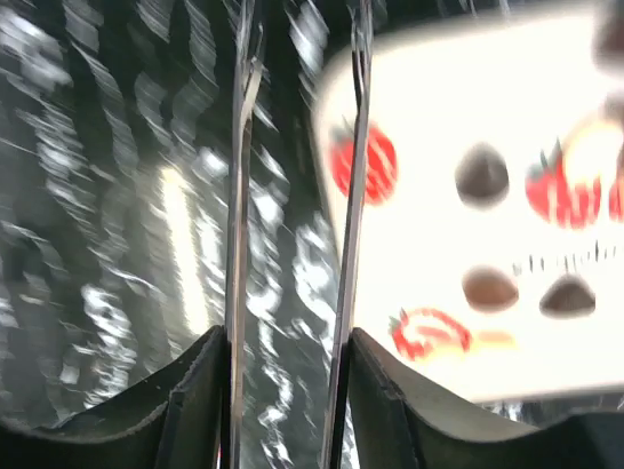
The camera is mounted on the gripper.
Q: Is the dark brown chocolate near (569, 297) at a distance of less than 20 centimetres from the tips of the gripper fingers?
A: No
